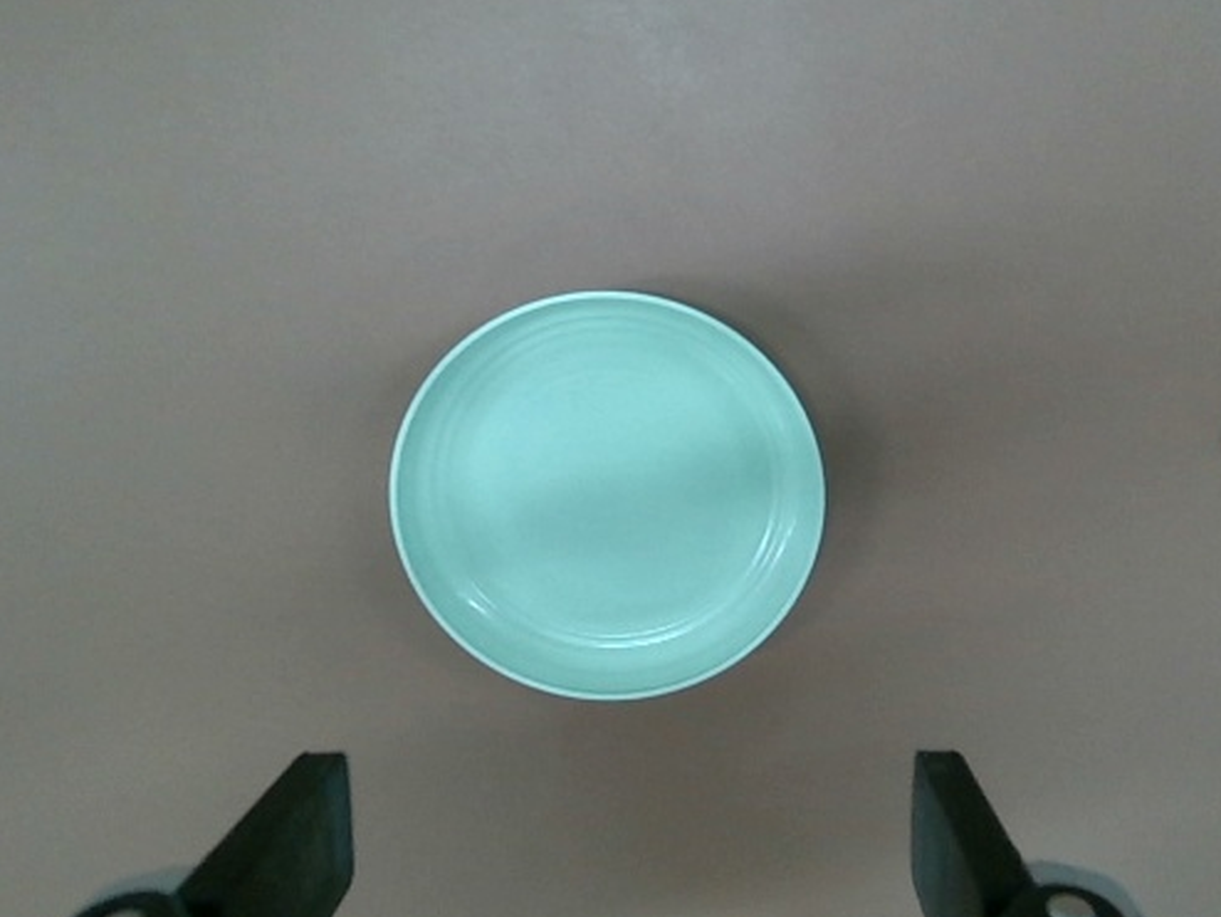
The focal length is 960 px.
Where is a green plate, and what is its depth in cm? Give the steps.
Location: (606, 475)
Endpoints: (391, 495), (824, 495)
Size in pixels = 824 - 391 = 433 px
True size ~ 19.8 cm
Distance = focal length * true size / size in pixels = 960 * 19.8 / 433 = 43.9 cm
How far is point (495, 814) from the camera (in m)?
0.506
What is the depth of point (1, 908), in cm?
51.3
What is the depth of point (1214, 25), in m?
0.417
